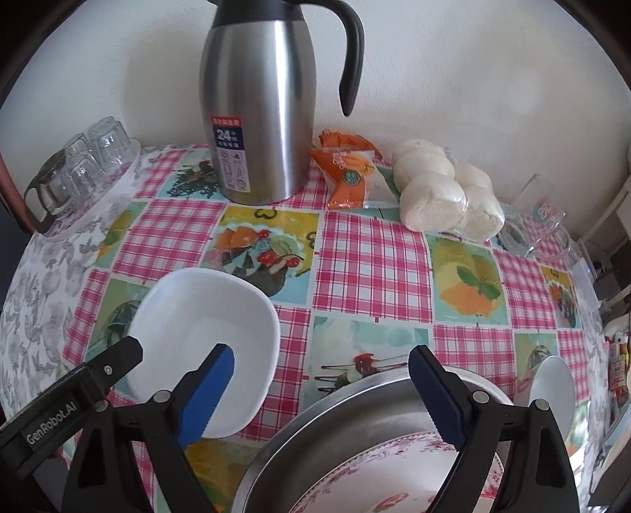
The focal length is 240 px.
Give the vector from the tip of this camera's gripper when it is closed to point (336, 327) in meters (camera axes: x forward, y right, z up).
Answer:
(0.085, 0.014, -0.008)

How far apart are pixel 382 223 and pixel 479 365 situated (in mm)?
201

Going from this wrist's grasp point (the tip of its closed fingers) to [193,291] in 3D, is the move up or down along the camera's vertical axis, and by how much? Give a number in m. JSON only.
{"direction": "up", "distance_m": 0.026}

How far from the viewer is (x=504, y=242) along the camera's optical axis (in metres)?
0.296

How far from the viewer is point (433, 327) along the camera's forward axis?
22.3 centimetres

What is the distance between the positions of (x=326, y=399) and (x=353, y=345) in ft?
0.274

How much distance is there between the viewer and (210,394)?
81mm

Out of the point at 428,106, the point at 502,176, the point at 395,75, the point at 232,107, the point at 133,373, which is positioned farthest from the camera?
the point at 502,176

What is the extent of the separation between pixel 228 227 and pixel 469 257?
0.298 metres

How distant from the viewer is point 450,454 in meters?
0.127

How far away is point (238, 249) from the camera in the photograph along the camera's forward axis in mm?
245

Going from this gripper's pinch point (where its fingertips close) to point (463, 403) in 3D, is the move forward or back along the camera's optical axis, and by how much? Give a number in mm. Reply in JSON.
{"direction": "back", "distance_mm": 65}

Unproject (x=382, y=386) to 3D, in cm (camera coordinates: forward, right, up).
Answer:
(13.6, 3.9, -6.7)

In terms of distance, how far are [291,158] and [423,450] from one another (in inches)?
11.83

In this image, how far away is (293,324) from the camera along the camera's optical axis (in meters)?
0.214

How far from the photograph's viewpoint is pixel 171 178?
29.6cm

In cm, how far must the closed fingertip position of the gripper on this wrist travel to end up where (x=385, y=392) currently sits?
5.6

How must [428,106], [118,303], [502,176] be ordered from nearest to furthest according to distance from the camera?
[118,303] → [428,106] → [502,176]

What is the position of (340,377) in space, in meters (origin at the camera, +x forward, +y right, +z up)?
(0.194, 0.018, -0.084)

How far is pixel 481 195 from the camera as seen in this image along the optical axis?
0.759ft

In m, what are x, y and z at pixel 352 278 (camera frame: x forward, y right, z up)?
(0.240, 0.033, 0.000)

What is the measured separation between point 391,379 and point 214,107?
271 millimetres

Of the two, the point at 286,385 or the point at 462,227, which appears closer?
the point at 286,385

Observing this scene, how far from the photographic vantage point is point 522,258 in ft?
0.959

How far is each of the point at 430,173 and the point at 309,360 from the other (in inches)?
9.14

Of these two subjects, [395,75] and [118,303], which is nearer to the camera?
[118,303]
